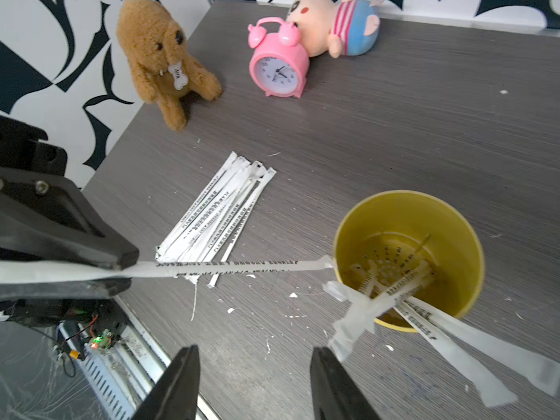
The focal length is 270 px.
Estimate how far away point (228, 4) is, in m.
0.74
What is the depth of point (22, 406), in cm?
51.2
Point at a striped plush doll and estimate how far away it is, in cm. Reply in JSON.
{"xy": [338, 28], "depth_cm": 46.2}
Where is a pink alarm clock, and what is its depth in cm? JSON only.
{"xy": [279, 63], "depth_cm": 47.2}
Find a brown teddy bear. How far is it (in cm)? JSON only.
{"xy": [166, 70], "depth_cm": 52.3}
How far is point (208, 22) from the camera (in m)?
0.74
